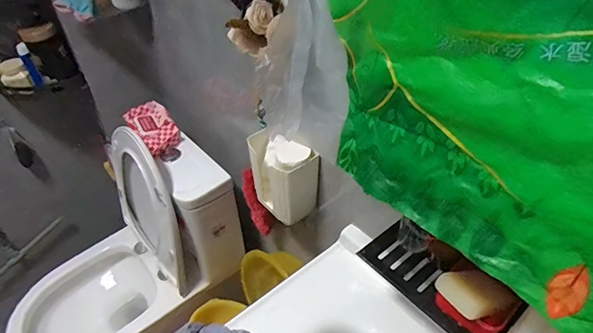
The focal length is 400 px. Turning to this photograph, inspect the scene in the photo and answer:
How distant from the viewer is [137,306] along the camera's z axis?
127.6 centimetres

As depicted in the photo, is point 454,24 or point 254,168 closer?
point 454,24

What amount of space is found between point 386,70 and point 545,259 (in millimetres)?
194

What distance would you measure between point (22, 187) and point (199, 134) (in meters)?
0.686

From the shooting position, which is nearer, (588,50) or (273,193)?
(588,50)

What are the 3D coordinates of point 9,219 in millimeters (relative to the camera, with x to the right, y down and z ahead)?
(-1018, 187, 1368)

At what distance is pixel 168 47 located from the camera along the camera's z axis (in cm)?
113.8

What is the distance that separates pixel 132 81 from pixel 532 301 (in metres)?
1.233

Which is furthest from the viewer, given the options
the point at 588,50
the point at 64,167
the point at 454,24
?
the point at 64,167

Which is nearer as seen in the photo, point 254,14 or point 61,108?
point 254,14

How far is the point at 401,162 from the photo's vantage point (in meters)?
0.385

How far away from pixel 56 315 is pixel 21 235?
396 millimetres

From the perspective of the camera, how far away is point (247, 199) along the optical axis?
36.66 inches

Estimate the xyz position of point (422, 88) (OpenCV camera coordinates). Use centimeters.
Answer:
(10.3, -6.4, 33.0)

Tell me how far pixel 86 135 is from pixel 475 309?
4.287ft

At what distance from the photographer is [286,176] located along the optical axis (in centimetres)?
73.2

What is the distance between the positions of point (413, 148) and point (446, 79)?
0.080 meters

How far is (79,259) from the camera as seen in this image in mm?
1208

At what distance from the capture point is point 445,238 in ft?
1.217

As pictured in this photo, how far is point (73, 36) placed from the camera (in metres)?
0.992

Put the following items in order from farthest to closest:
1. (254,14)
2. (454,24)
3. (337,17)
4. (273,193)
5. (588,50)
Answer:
(273,193) > (254,14) > (337,17) > (454,24) > (588,50)

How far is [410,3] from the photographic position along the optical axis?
0.287 metres

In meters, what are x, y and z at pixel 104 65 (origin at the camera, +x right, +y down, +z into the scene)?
(-0.565, -0.298, 1.150)
